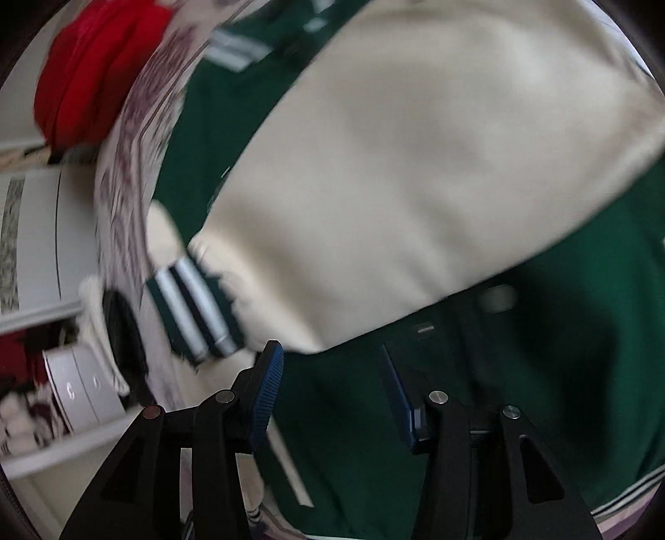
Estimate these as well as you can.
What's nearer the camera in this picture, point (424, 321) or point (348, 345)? point (424, 321)
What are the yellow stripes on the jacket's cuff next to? The light stripes on the cuff are white, not yellow, and they sit next to dark bands.
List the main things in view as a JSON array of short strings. ["jacket", "patterned fabric", "red fabric", "white shelves", "black gripper fingers"]
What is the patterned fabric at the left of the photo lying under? The jacket
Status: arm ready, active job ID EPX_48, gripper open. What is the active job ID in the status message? EPX_48
